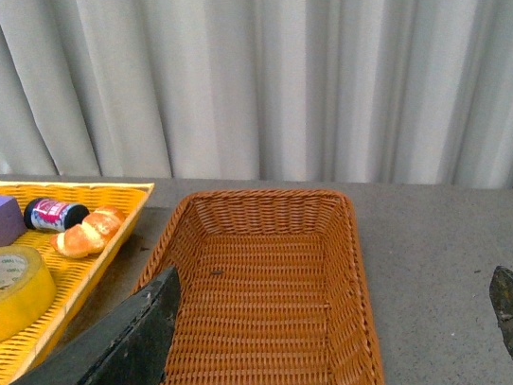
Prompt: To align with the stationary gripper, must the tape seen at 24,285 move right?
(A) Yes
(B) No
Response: A

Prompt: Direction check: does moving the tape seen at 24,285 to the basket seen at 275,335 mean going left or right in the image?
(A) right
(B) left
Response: A

